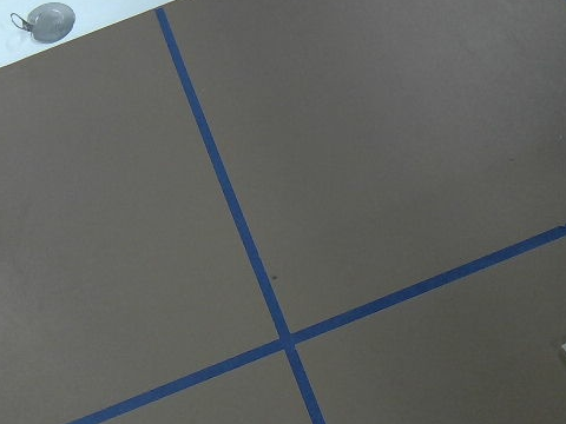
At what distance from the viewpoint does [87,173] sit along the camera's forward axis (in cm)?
55.8

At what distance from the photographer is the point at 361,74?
57.4cm

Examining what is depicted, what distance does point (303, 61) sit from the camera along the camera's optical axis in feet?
1.920

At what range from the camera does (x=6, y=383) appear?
1.600 ft

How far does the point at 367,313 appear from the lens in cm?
48.5

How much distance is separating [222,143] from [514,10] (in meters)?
0.335

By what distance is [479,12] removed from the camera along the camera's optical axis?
1.932ft

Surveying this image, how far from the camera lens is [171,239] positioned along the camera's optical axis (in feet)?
1.723

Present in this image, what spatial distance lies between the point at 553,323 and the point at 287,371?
232 mm

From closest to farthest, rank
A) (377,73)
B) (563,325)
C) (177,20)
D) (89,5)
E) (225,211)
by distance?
(563,325), (225,211), (377,73), (177,20), (89,5)

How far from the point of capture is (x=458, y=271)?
492 mm

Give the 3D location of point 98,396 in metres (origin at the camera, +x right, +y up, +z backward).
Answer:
(-0.165, -0.165, -0.477)

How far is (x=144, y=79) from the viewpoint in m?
0.593

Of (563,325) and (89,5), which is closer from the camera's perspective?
(563,325)

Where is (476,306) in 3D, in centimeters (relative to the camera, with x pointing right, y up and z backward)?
(17.0, -8.3, -47.9)

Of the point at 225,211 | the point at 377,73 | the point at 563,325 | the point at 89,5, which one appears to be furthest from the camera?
the point at 89,5

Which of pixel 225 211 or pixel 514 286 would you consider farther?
pixel 225 211

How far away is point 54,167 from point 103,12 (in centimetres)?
30.4

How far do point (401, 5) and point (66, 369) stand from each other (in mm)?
500

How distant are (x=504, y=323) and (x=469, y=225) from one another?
9.2 cm

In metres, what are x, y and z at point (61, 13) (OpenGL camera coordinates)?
(-0.306, 0.275, -0.765)

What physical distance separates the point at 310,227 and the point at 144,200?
0.168 m

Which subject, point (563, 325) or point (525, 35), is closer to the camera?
point (563, 325)
